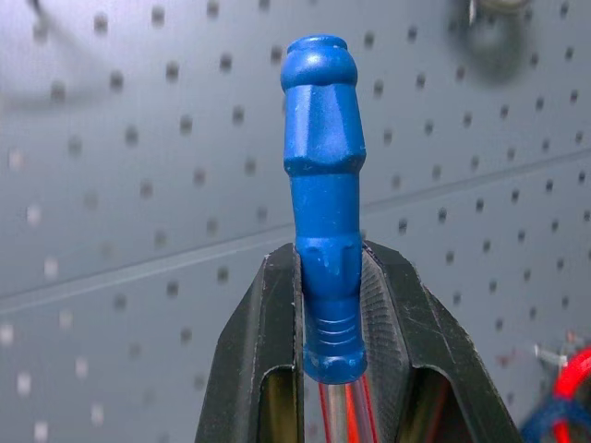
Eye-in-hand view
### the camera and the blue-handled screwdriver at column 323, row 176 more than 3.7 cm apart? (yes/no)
Yes

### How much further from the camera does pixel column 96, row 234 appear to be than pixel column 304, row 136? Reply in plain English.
Pixel column 96, row 234 is farther by 9.6 cm.

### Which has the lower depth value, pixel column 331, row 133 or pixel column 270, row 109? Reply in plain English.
Pixel column 331, row 133.

